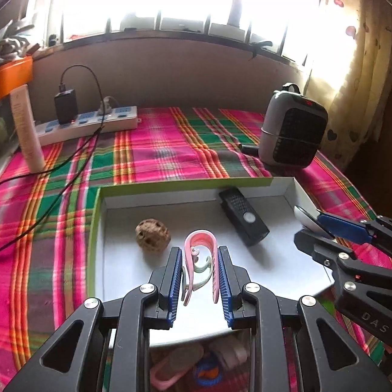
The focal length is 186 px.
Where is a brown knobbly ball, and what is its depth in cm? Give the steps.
Position in the image: (153, 237)
Edge pixels: (135, 232), (170, 238)
Apparent span = sqrt((170 - 135)^2 + (238 - 232)^2) = 36 px
Real span: about 3.2 cm
Distance = focal length * real span / apparent span = 186 * 3.2 / 36 = 16.5 cm
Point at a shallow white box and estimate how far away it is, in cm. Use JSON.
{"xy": [186, 182], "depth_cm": 19.3}
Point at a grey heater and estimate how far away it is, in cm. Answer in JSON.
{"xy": [292, 132], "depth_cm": 24.7}
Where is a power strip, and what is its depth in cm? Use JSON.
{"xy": [87, 123], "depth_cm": 28.8}
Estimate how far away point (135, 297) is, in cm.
7.1
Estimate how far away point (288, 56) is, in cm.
46.9
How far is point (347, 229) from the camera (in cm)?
12.5
